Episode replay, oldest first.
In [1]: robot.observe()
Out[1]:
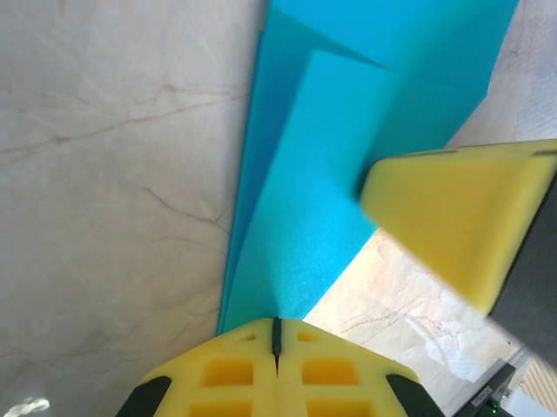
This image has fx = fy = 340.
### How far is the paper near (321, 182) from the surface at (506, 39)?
Approx. 9.4 cm

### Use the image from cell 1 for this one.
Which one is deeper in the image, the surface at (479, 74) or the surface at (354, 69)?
The surface at (479, 74)

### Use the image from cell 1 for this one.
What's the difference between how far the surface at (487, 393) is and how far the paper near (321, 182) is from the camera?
Approx. 28.5 cm

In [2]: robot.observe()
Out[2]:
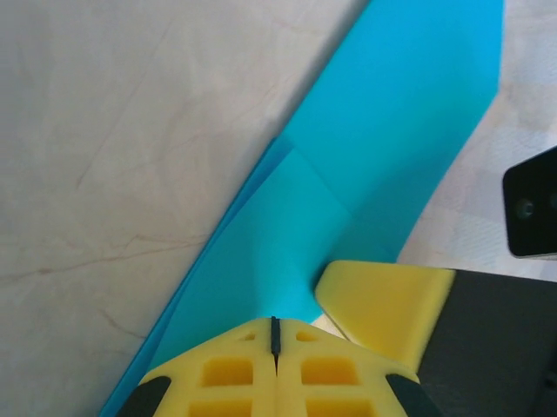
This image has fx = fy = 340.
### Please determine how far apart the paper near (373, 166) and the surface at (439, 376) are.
Approx. 6.8 cm

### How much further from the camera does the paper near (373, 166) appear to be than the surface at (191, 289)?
Approx. 3.7 cm

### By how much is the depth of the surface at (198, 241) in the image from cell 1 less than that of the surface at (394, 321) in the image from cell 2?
2.6 cm

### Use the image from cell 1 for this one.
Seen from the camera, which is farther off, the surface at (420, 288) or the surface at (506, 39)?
The surface at (420, 288)

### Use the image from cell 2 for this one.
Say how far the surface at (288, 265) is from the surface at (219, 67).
Approx. 6.0 cm

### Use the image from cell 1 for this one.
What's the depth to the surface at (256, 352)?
Approx. 7.1 cm

